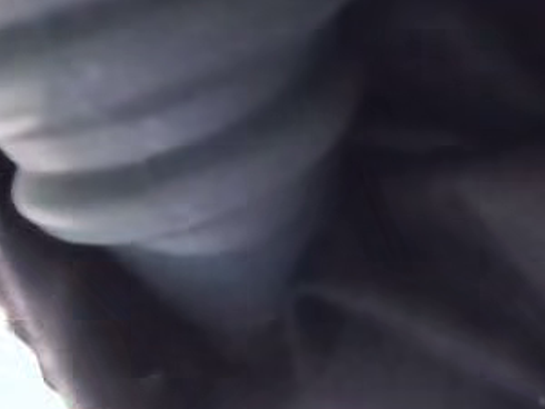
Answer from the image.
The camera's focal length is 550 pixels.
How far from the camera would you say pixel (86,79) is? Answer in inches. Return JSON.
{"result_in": 2.5}
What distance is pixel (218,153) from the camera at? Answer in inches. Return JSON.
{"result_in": 2.6}
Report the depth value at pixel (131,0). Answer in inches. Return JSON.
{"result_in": 2.3}
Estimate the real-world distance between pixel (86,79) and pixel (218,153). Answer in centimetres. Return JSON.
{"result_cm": 1.5}
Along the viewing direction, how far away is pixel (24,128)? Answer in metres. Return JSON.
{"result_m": 0.069}
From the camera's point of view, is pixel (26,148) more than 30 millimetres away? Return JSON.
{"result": true}
